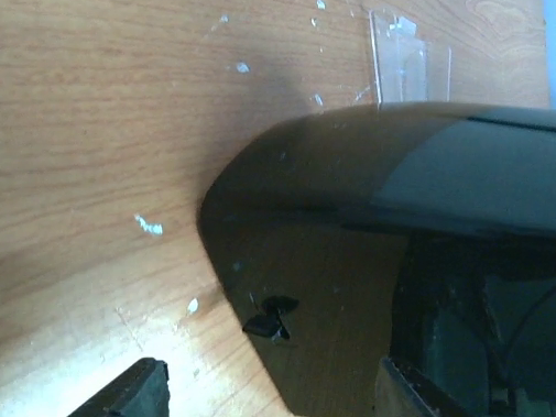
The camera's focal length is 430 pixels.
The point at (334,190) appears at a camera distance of 12 cm.
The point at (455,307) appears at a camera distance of 10 cm.
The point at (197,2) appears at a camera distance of 15 cm.
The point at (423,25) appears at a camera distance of 30 cm.
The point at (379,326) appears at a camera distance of 12 cm.
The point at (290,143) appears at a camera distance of 15 cm.
